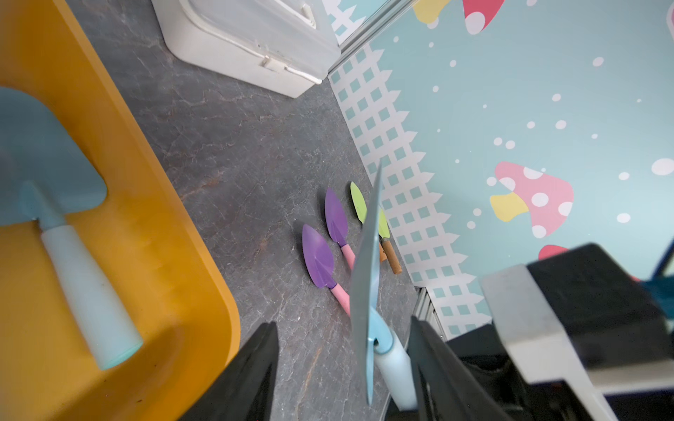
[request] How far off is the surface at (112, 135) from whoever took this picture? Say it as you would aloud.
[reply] Nineteen centimetres
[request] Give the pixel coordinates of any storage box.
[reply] (145, 219)
